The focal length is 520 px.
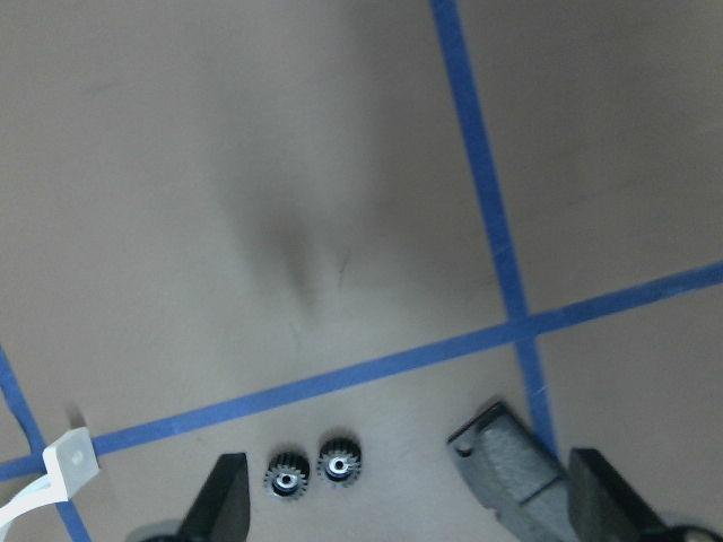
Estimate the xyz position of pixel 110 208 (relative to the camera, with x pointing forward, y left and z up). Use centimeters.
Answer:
(23.2, 11.3, 2.9)

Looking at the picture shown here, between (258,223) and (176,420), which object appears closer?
(258,223)

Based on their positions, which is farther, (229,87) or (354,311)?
(354,311)

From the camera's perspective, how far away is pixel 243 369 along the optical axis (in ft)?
0.812

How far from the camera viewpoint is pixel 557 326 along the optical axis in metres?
0.240

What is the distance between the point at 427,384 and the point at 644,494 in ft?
0.407

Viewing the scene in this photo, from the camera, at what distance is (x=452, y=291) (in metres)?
0.237

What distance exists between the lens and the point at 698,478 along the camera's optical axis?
25.7 centimetres

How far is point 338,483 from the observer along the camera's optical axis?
0.253 m

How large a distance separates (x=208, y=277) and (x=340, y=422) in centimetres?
9.3

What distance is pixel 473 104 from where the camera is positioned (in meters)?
0.218

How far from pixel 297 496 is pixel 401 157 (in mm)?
170

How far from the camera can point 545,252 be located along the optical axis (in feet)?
0.761

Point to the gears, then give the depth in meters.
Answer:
[340,461], 0.253 meters

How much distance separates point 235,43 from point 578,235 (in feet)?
0.548

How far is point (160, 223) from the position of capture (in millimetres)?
233

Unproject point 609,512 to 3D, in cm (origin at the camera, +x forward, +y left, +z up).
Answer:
(12.0, -5.6, -5.5)
